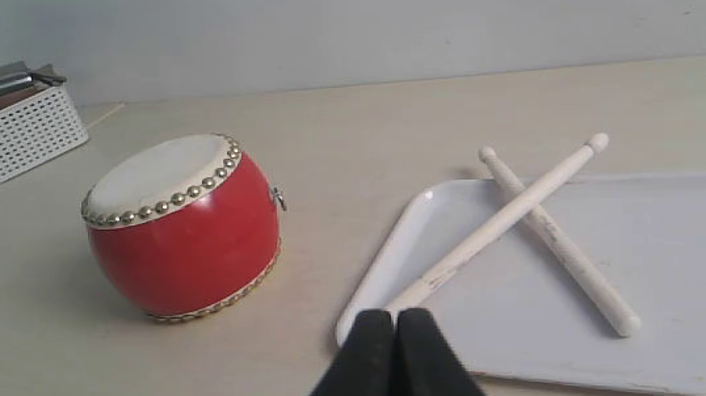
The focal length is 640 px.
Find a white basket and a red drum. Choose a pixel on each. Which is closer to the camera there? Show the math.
White basket: at (30, 131), depth ~ 89.5 cm
Red drum: at (179, 219), depth ~ 43.9 cm
Depths: 43.9 < 89.5
Answer: red drum
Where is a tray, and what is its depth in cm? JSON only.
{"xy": [696, 245], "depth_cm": 40.8}
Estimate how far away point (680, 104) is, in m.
0.563
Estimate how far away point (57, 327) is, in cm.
53.9
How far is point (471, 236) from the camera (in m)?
0.452
